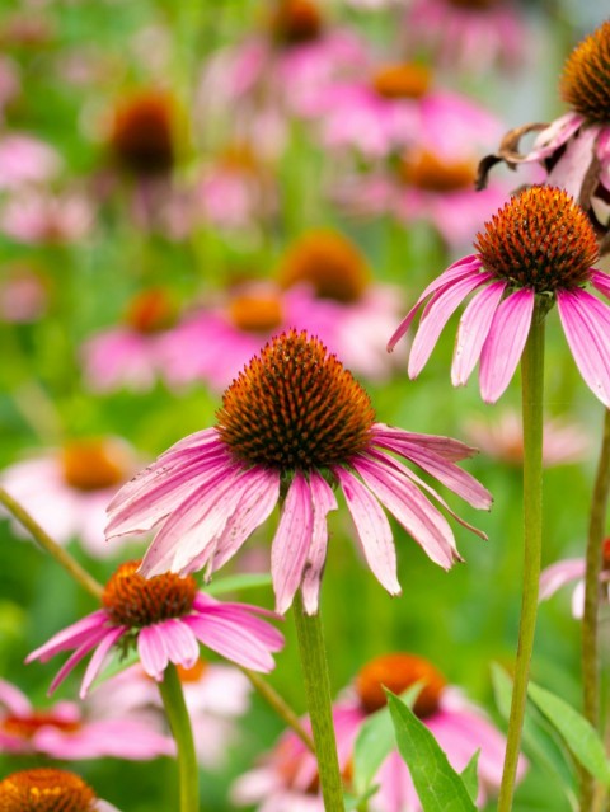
1. Does the echinacea flower @ (294, 468) measure wider than 5 centimetres across? Reply YES or NO.
YES
2. Does the flower center disc @ (295, 408) measure wider than 8 centimetres across? Reply YES or NO.
NO
3. If you measured the pale pink petal @ (291, 543) with a tape, what would you get along its longest side?
About 2.9 centimetres
4. Judging by the image, how wide do you think the pale pink petal @ (291, 543) is?
About 0.7 centimetres
